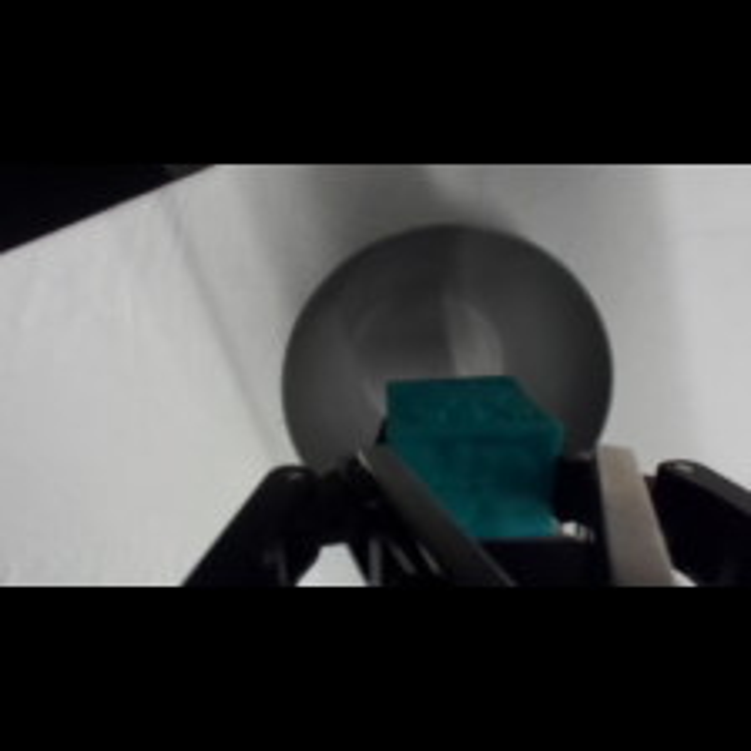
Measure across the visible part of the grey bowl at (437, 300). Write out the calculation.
Physical size: about 16.1 cm
Opposite edges: (287, 356), (605, 332)
Apparent size = sqrt((605 - 287)^2 + (356 - 332)^2) = 319 px
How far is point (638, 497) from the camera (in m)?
0.091
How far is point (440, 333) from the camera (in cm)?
26.4
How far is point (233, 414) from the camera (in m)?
0.281
